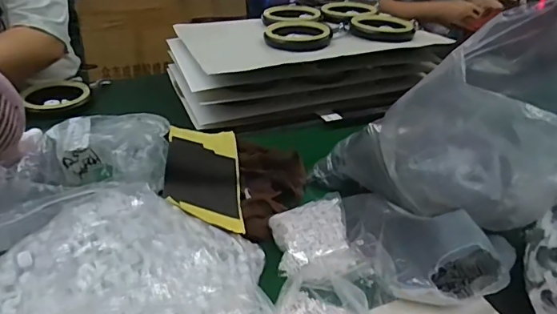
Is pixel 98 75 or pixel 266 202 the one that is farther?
pixel 98 75

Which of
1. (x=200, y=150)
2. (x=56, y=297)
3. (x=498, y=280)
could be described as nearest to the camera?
(x=56, y=297)

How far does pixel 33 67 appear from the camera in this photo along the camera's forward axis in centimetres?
89.9

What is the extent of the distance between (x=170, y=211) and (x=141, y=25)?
2173 millimetres

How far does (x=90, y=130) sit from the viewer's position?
0.63 metres

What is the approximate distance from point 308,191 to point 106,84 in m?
0.54

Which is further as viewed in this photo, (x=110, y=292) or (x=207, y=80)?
(x=207, y=80)

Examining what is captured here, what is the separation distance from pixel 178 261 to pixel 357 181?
0.915 feet

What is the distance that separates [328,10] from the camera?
1063mm

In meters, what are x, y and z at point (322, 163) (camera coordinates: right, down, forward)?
(0.064, 0.010, 0.690)

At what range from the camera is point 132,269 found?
450 mm

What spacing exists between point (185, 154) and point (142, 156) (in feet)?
0.21

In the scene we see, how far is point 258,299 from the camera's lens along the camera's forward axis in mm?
433

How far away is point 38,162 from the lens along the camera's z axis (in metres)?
0.59

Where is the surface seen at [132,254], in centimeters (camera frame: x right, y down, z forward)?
(-14.2, 9.5, 45.6)

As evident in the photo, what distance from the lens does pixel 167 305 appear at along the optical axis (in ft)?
1.31

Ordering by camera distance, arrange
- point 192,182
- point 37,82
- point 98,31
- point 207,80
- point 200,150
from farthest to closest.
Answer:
1. point 98,31
2. point 37,82
3. point 207,80
4. point 200,150
5. point 192,182

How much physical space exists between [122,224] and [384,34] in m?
0.68

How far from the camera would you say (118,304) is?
43.2 centimetres

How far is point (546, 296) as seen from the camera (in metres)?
0.39

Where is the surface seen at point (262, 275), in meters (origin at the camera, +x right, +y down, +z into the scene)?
(-0.019, 0.136, 0.535)

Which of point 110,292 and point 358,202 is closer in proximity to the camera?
point 110,292

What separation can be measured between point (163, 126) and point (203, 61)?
135 millimetres
